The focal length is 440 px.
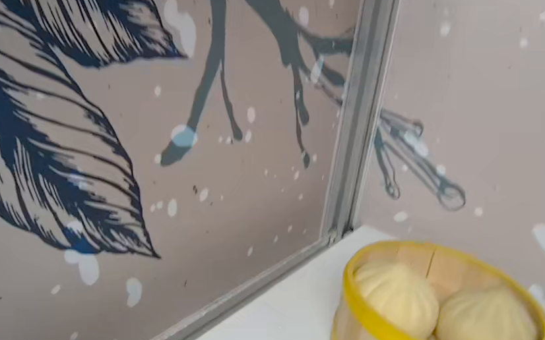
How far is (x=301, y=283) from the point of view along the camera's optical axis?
0.451 meters

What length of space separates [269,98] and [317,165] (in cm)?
15.2

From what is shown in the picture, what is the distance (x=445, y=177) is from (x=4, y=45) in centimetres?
49.4

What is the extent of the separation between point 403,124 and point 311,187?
5.75 inches

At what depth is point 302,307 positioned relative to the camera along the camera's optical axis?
1.353ft

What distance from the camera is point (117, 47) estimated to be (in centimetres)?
31.8

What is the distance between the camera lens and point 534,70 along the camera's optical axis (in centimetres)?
50.4

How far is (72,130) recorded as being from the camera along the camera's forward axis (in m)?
0.306

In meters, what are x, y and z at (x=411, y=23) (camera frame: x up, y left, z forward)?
(0.167, -0.174, 0.572)

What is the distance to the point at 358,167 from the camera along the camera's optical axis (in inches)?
24.06

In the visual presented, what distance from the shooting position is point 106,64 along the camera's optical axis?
31.4 centimetres

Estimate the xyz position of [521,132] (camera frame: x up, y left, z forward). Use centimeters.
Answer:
(3.9, -29.1, 51.9)

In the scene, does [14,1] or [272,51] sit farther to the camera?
[272,51]

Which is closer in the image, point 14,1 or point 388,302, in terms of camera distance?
point 14,1

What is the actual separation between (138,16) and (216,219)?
19.4 cm

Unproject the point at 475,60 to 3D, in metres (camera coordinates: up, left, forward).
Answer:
(0.118, -0.241, 0.538)

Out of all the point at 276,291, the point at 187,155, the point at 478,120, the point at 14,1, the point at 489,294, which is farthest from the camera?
the point at 478,120

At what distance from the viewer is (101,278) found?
352 millimetres

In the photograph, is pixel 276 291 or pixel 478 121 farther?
pixel 478 121

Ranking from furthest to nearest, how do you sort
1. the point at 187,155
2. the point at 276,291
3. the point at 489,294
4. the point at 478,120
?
the point at 478,120
the point at 276,291
the point at 187,155
the point at 489,294

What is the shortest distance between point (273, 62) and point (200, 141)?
11.5 centimetres

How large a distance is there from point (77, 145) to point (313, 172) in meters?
0.330

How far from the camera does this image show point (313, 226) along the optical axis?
24.73 inches
